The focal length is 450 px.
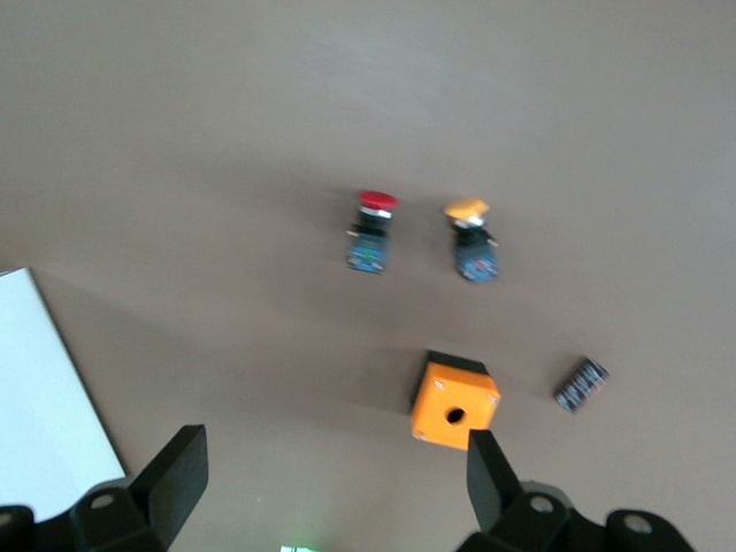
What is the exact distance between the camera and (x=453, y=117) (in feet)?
1.416

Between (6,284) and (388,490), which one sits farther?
(388,490)

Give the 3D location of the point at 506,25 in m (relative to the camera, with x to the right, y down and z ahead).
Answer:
(0.125, -0.231, 0.405)

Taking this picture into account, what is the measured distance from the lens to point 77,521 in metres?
0.099

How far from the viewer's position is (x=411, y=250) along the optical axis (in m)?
0.476

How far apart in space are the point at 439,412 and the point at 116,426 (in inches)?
15.88

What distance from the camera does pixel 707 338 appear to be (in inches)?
20.00

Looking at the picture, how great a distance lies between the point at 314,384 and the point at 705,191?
471 millimetres

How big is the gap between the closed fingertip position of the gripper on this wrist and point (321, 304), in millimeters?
338

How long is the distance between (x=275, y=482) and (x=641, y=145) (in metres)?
0.579

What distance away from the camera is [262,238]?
0.473m

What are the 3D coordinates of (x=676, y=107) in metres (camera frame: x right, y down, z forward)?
(0.296, -0.165, 0.427)

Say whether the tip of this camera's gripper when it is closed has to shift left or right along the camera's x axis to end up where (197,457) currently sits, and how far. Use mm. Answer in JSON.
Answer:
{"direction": "left", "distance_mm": 46}

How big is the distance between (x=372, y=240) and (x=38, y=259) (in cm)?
36.8

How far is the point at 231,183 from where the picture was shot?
0.455 m

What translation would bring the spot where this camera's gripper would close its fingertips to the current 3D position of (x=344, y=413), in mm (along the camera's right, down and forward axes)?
(-22, 106, 381)

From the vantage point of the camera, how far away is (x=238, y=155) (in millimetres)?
445

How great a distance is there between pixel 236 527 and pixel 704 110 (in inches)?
29.10

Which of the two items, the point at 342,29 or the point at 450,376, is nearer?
the point at 342,29

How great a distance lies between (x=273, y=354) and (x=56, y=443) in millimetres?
254

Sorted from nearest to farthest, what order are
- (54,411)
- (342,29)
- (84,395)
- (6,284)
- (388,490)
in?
(342,29), (6,284), (54,411), (84,395), (388,490)

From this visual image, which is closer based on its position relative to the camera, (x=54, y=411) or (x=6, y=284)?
(x=6, y=284)

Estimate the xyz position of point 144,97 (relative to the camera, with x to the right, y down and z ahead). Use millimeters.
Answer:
(-220, -175, 428)

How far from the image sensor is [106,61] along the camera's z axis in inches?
16.45

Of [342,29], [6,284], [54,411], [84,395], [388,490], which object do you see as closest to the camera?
[342,29]

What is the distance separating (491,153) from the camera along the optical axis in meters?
0.443

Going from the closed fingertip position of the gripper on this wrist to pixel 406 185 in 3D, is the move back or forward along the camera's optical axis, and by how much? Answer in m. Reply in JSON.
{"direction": "forward", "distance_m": 0.290}
